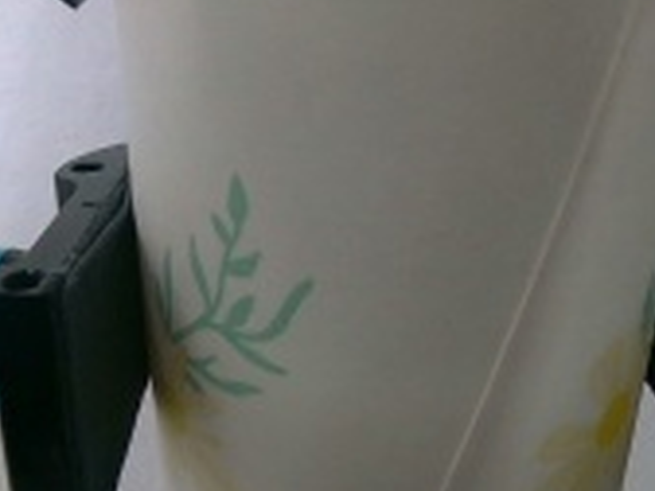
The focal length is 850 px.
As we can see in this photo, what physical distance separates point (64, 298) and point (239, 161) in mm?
17

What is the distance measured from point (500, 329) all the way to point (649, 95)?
0.069 feet

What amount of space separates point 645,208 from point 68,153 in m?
0.142

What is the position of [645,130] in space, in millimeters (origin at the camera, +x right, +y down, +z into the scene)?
(24, -9, 64)

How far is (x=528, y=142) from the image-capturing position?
0.060m

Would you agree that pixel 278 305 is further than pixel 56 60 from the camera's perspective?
No

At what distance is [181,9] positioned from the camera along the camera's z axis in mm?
61

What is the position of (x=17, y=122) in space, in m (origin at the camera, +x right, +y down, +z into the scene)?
(-0.069, -0.027, 0.186)

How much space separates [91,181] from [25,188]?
9.9 cm

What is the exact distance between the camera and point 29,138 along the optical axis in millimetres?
184

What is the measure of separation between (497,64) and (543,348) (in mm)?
24

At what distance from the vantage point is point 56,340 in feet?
0.214

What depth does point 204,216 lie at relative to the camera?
68 mm

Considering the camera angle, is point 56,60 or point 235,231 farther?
point 56,60

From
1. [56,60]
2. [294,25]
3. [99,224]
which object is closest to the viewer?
[294,25]

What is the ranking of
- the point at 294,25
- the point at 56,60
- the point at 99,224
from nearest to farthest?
the point at 294,25, the point at 99,224, the point at 56,60

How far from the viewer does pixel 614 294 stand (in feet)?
0.227

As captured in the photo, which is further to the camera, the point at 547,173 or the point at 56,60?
the point at 56,60

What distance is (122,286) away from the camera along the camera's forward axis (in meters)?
0.079

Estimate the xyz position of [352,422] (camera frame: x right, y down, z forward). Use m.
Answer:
(0.002, 0.015, 0.071)

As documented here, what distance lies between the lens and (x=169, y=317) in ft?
0.252

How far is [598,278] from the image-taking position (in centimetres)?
6.8
